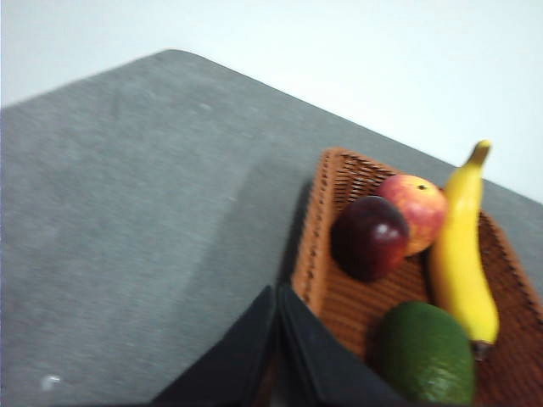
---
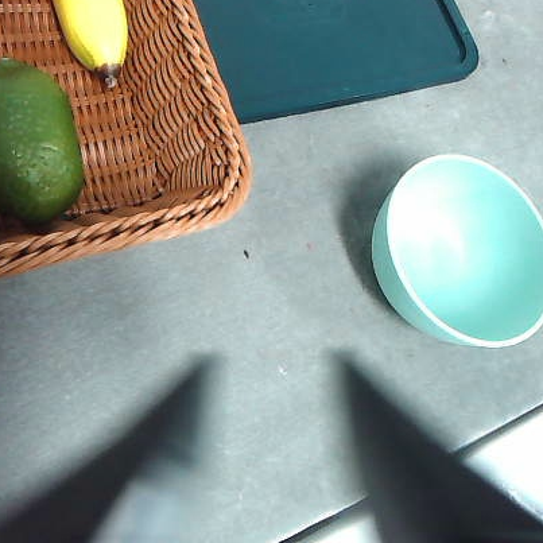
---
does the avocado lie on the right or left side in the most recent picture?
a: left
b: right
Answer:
a
